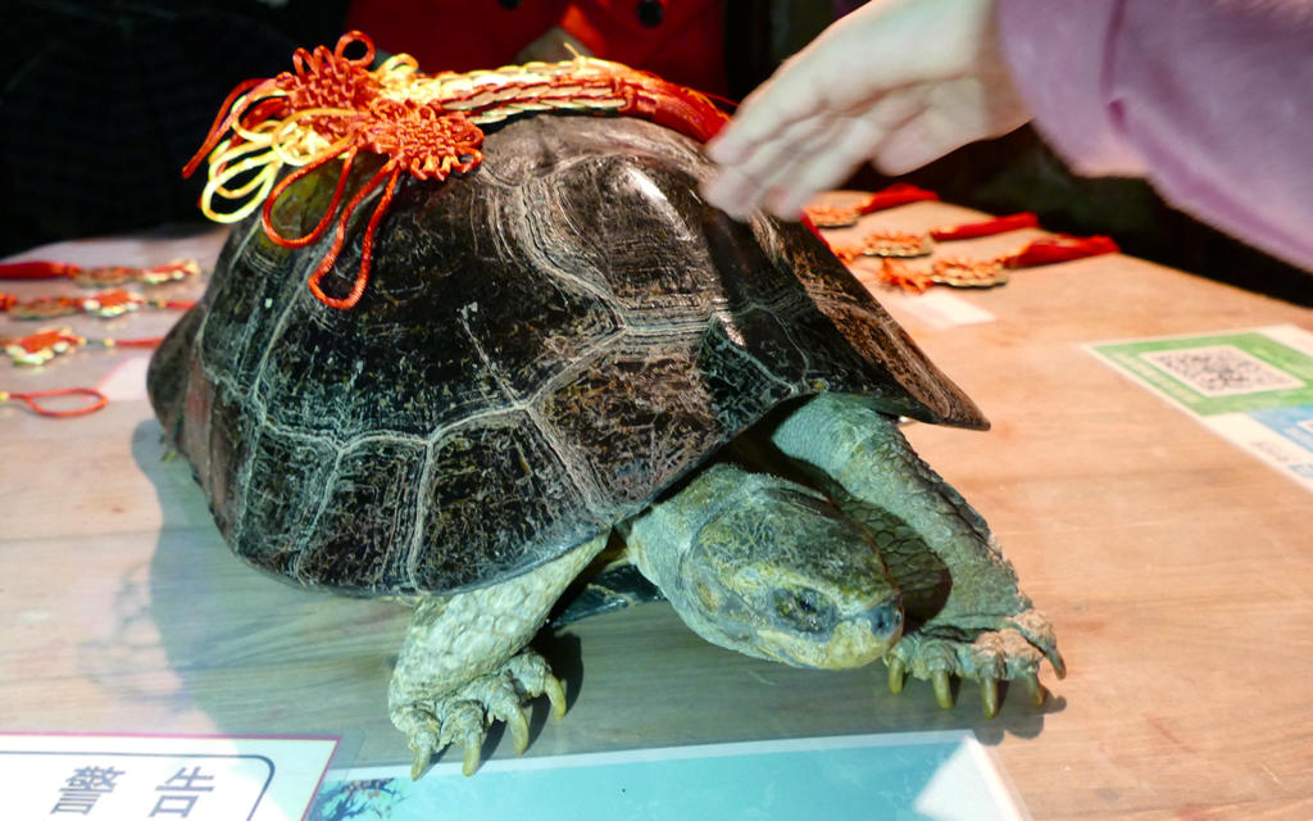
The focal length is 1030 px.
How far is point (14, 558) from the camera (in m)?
0.68
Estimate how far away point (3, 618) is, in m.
0.62
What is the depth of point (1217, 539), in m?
0.64
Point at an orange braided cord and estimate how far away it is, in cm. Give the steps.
Position in the image: (403, 130)
Edge pixels: (186, 166), (707, 99)
Span in the image = √((707 - 186)² + (166 - 99)²) = 525 px
True span ≈ 30.0 cm
Depth = focal length × true span / span in the image = 1030 × 30.0 / 525 = 58.9 cm
